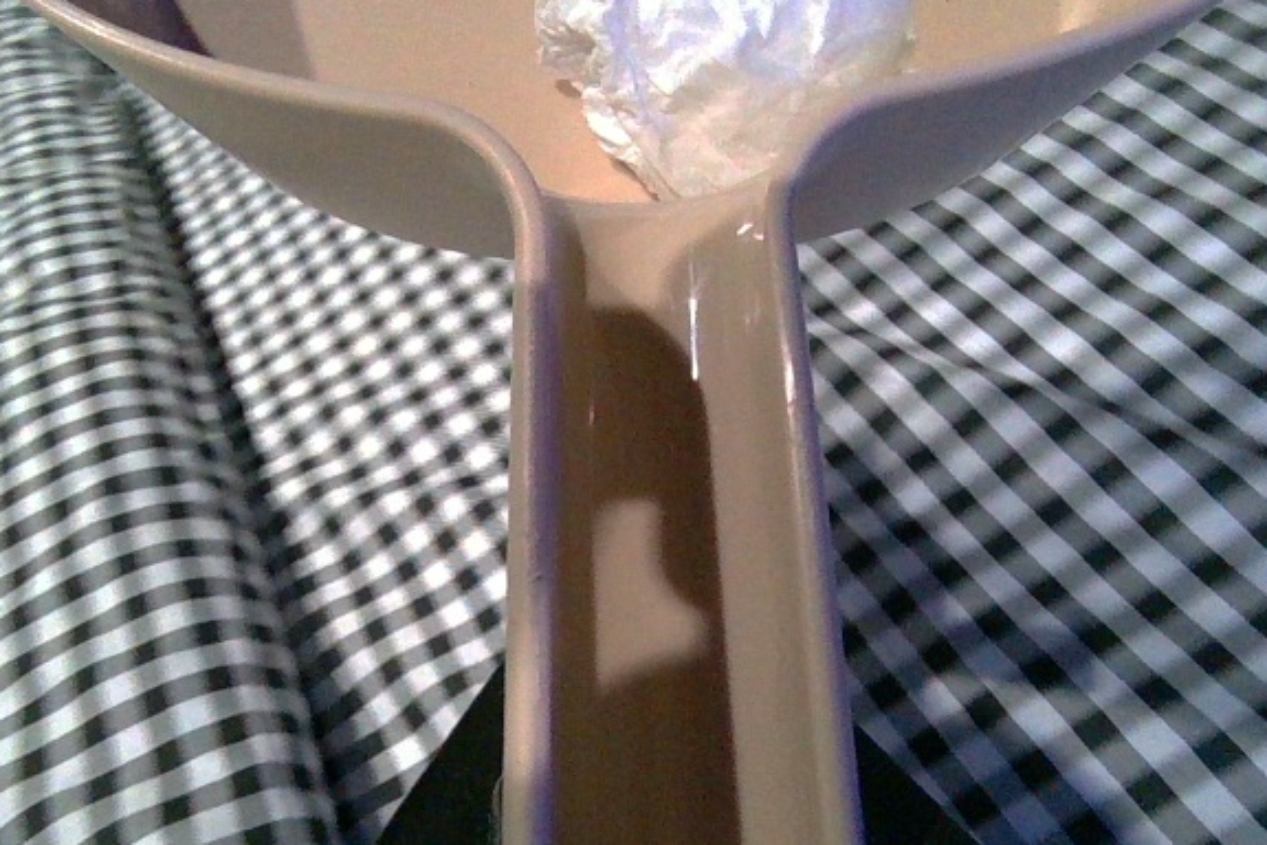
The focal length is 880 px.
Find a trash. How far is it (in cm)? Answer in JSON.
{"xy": [713, 49], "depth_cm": 13.6}
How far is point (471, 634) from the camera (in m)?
0.336
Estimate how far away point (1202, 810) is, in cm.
23.4
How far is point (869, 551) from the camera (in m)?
0.299
